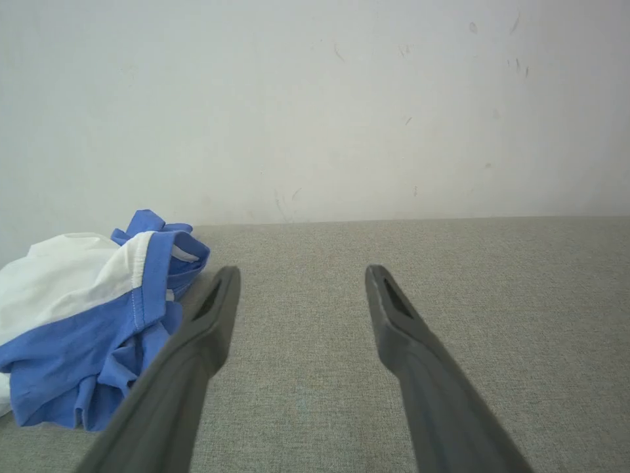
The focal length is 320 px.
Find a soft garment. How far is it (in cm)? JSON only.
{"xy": [67, 326], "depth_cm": 23.1}
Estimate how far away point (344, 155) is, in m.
0.580
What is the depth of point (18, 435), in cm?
23.1
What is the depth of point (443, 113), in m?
0.536
